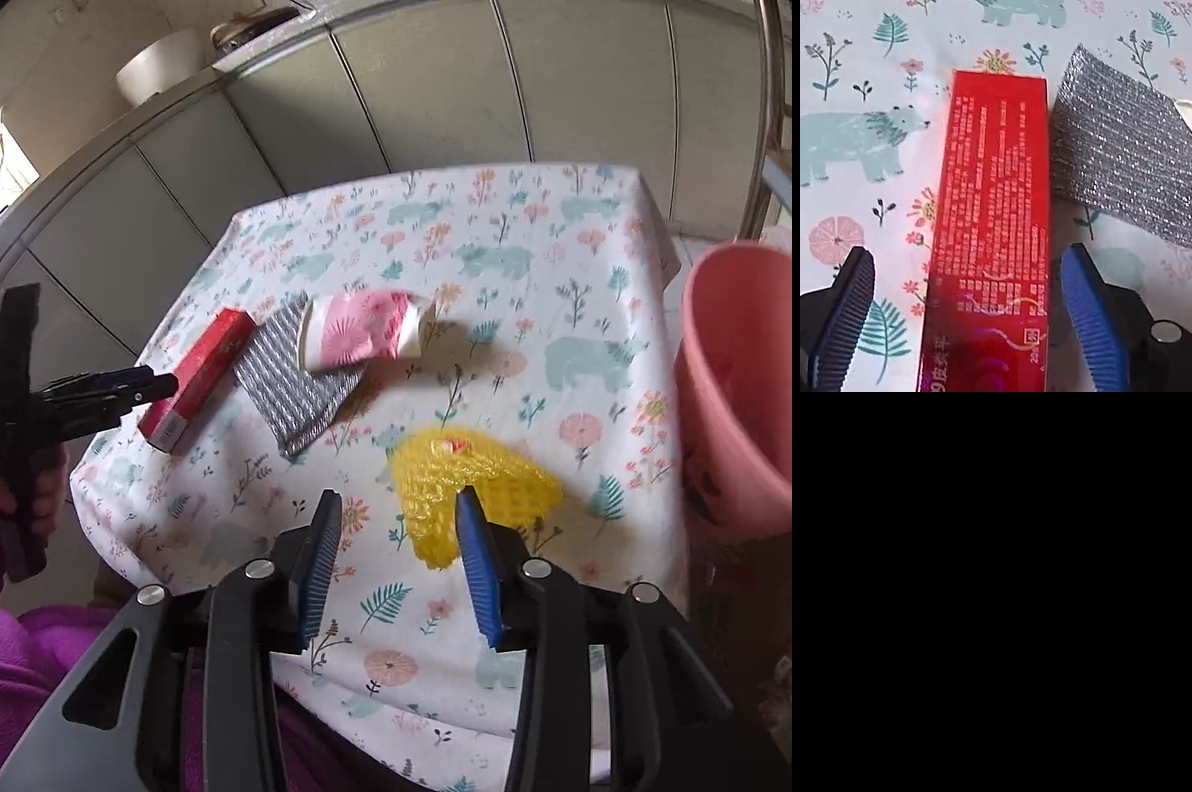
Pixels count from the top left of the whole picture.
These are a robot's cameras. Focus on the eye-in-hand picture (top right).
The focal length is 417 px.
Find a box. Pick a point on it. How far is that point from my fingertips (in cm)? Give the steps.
Where the fingertips would meet: at (969, 259), depth: about 13.1 cm
Box: at (991, 231), depth: about 13.9 cm
Ahead = object depth - fingertip depth = 13.9 - 13.1 = 0.8 cm
Right of the fingertips: about 0.8 cm
Down from the fingertips: about -0.7 cm
Distance = sqrt(ahead^2 + right^2 + down^2) = sqrt(0.8^2 + 0.8^2 + (-0.7)^2) = 1.3 cm
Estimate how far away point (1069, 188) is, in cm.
17.4
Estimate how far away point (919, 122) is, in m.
0.19
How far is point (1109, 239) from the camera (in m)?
0.17
